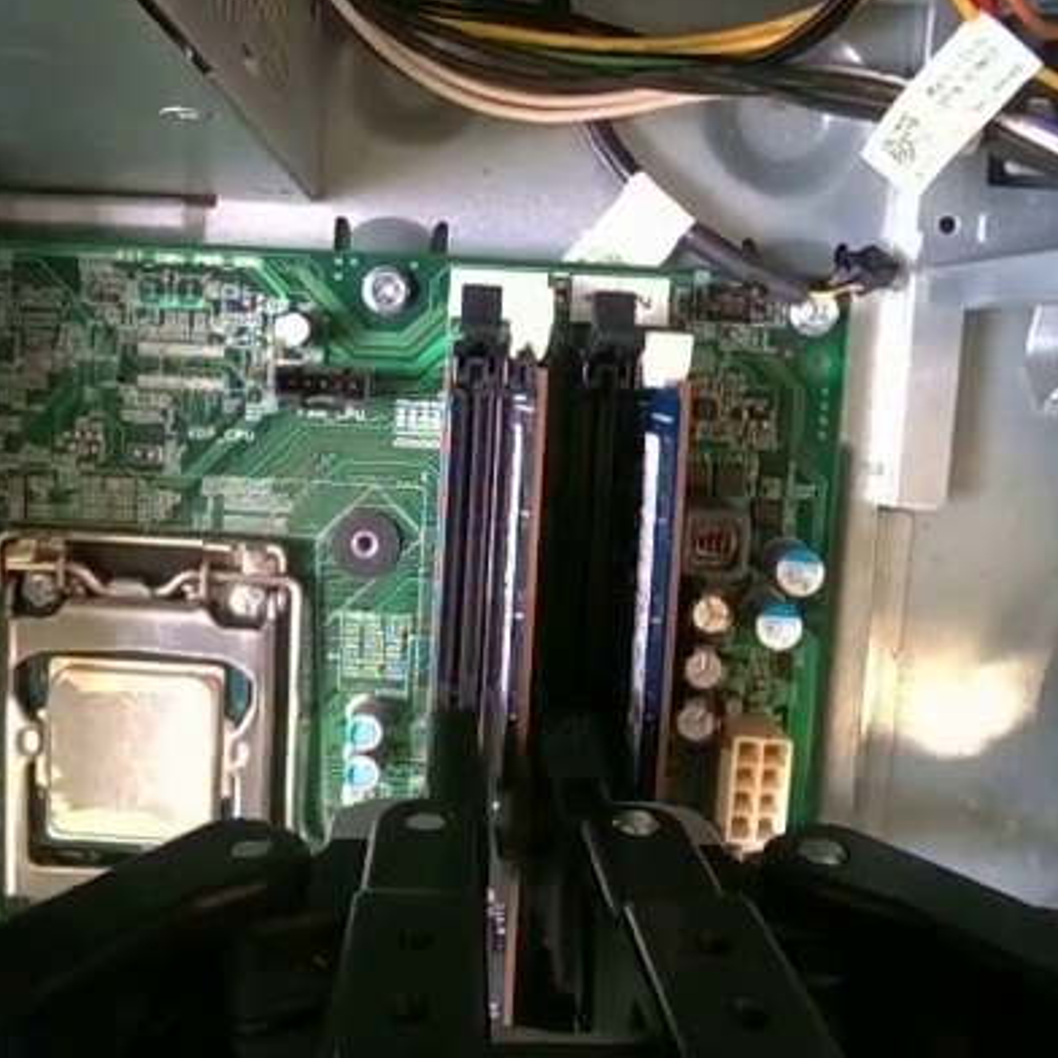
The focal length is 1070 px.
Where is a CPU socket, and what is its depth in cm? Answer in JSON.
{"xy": [152, 646], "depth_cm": 18.2}
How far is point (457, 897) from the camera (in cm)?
9.4
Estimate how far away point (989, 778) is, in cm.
20.4
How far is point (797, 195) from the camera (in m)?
0.189
